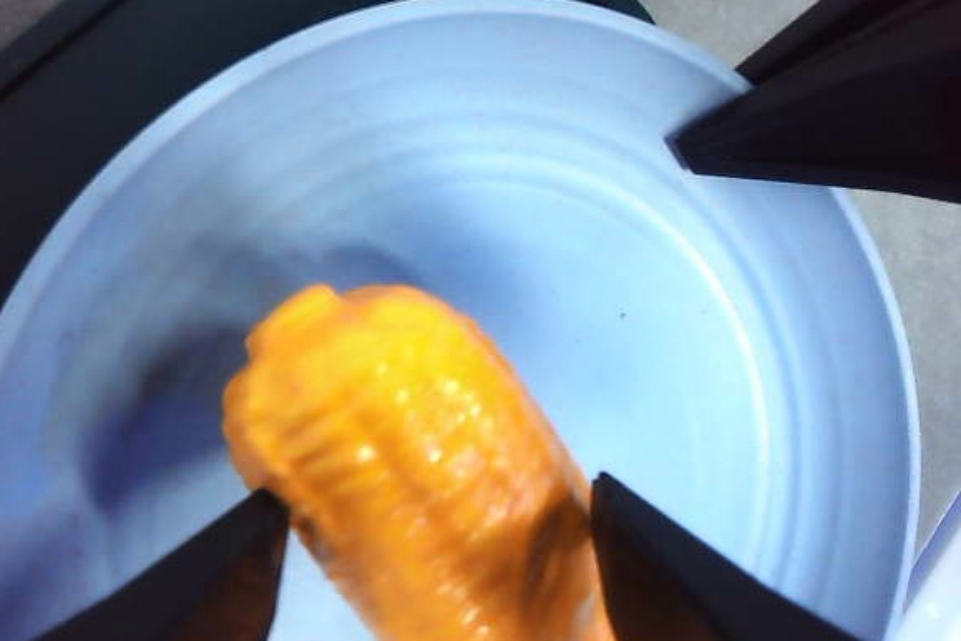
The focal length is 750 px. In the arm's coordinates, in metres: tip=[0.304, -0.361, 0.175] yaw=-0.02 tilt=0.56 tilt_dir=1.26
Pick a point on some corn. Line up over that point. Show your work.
Corn: at (415, 484)
Where the gripper would land: (448, 497)
Offset right in the image: about -0.006 m
Offset up in the image: about 0.002 m
Image right, in the arm's axes = (cos(yaw), sin(yaw)) = (cos(-0.02), sin(-0.02)) = (1.000, -0.020)
Image up, in the arm's axes = (-sin(yaw), cos(yaw)) = (0.020, 1.000)
Move = offset right * image right + offset up * image up = -0.006 * (1.000, -0.020) + 0.002 * (0.020, 1.000) = (-0.006, 0.002) m
New position = tip + move = (0.304, -0.361) + (-0.006, 0.002) = (0.298, -0.359) m
Length of the move = sqrt((-0.006)^2 + 0.002^2) = 0.006 m
Lined up before the move (within 0.02 m)? 0.006 < 0.02, so yes
